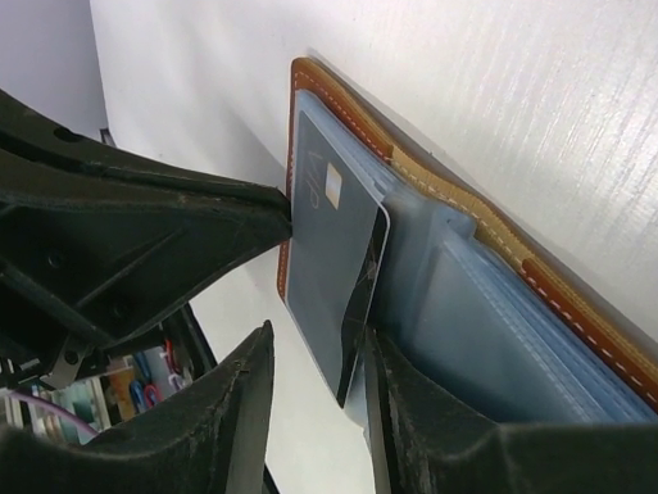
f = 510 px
If you measured from the camera, how much farther would the spot at pixel x=94, y=85 be than the spot at pixel x=253, y=8? Answer in a sentence.

The spot at pixel x=94, y=85 sits 17.0 inches further back.

How distant is the spot at pixel x=275, y=479 from the spot at pixel x=246, y=383? Answer in a sentence.

It's about 9.3 inches.

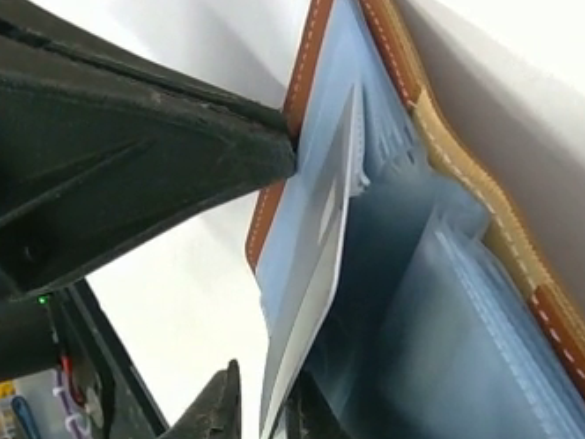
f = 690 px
If you measured from the camera, how much farther would the spot at pixel x=196, y=66 be than the spot at pixel x=365, y=46? Answer in a sentence.

The spot at pixel x=196, y=66 sits 3.7 inches further back.

How distant is the spot at pixel x=196, y=66 from the spot at pixel x=365, y=46? Answer in a sentence.

It's about 4.2 inches.

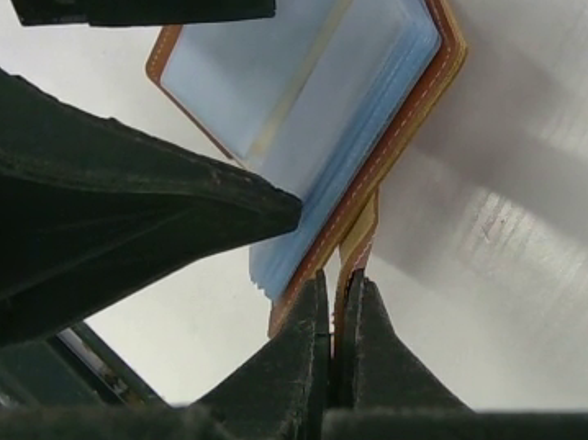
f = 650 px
If you measured from the camera, how much farther would the spot at pixel x=379, y=251 be than the spot at pixel x=71, y=220? Answer in a sentence.

The spot at pixel x=379, y=251 sits 3.3 inches further back.

How distant is the spot at pixel x=351, y=435 from the spot at pixel x=379, y=251? Answer in a sentence.

It's about 7.8 inches.

